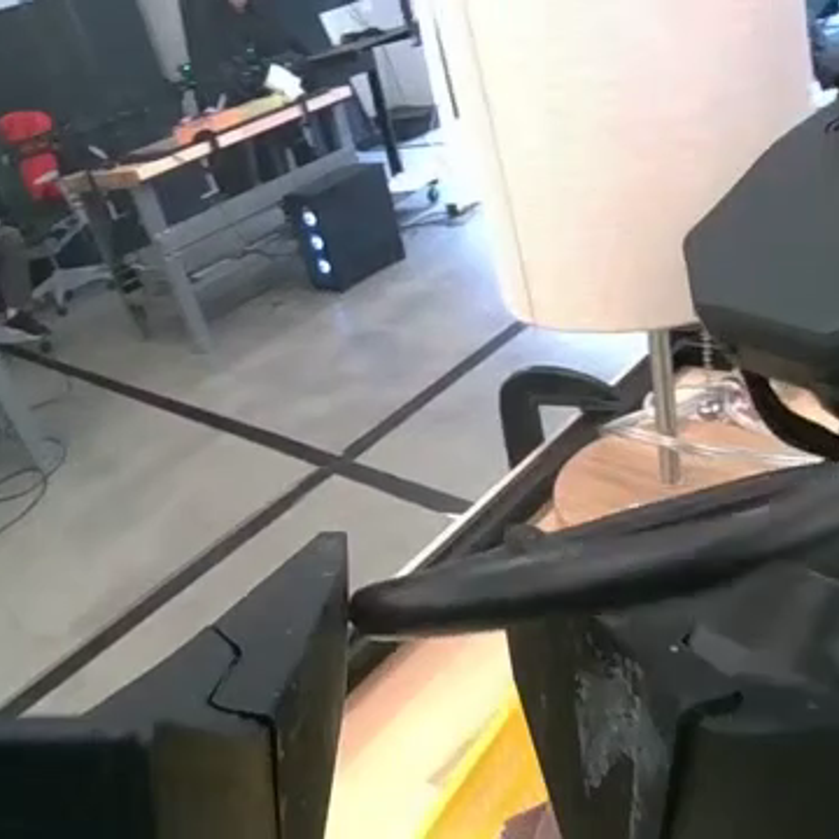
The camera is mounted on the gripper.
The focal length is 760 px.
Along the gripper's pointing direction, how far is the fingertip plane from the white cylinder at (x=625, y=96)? About 227 millimeters along the axis.
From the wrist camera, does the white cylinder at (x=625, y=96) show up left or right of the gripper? Should be right.
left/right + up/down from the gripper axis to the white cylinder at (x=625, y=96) It's 92 millimeters to the right and 77 millimeters up in the gripper's frame.
